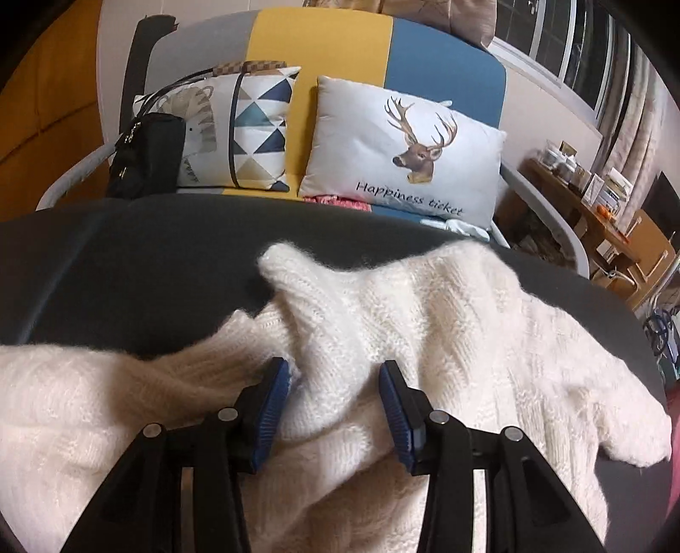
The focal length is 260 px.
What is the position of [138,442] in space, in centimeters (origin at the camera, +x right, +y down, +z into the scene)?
(-6.0, 4.4, 5.3)

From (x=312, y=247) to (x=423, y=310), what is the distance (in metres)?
0.106

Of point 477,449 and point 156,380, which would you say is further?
point 156,380

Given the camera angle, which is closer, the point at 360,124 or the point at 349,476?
the point at 349,476

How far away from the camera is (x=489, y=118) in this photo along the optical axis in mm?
545

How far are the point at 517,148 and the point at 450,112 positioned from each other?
0.621 m

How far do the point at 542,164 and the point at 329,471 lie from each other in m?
1.301

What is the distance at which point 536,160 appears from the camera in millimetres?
788

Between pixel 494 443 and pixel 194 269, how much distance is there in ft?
0.683

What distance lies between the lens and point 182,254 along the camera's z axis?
0.186m

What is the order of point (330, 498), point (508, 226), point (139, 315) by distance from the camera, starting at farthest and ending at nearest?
point (508, 226) > point (139, 315) > point (330, 498)

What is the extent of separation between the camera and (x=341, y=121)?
1.625 feet

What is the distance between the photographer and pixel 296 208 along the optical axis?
0.770 feet

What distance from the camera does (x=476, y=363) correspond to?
0.114 meters

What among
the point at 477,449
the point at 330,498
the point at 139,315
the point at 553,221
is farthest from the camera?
the point at 553,221

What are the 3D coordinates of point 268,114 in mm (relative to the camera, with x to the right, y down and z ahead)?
(-153, -420, 480)

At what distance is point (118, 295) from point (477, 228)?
29.46 inches

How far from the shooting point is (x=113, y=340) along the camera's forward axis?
0.428 feet

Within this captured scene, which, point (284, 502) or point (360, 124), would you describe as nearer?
point (284, 502)

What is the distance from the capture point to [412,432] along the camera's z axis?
6.9cm

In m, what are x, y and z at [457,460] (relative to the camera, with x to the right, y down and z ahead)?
(0.032, 0.043, 0.054)

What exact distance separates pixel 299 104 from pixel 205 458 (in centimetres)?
72.4

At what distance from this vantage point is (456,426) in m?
0.068
